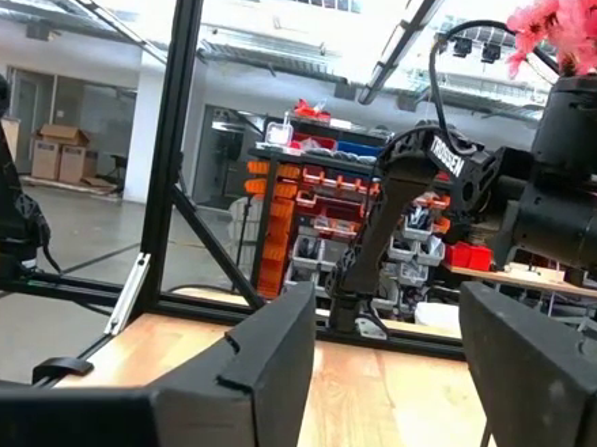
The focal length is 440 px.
In this image, the depth of pixel (87, 82) is roughly 5463 mm.
The camera's distance to pixel (430, 148) comes out to 498 mm.
The distance from the camera to pixel (275, 390) is 70 mm.
The camera is separated from pixel (191, 372) by 65 mm.
